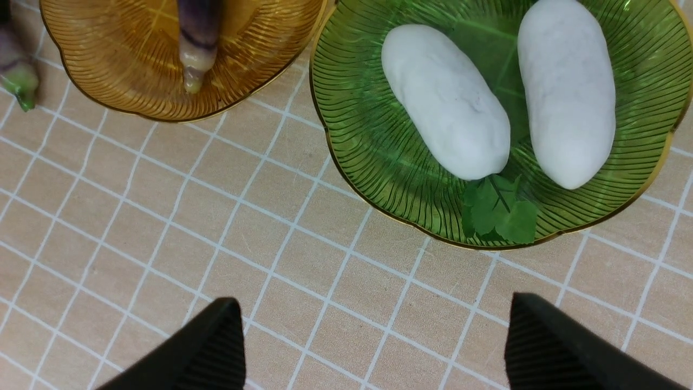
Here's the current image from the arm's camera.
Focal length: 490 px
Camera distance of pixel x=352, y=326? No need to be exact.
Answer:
approximately 35 centimeters
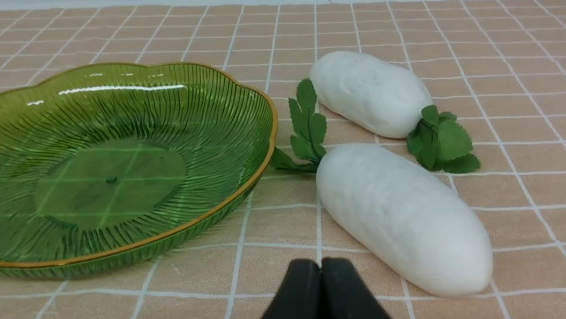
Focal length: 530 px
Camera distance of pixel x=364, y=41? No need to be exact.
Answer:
approximately 60 centimeters
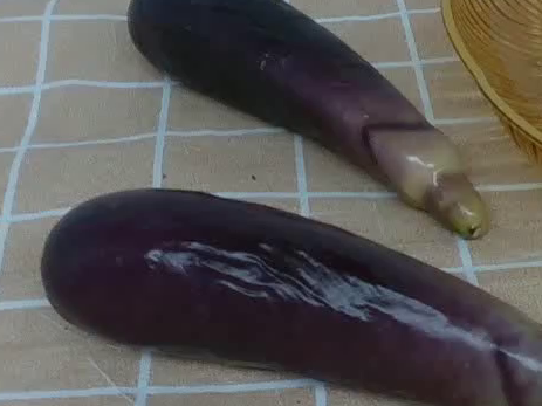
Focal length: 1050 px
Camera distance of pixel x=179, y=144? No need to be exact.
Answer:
approximately 37 centimeters
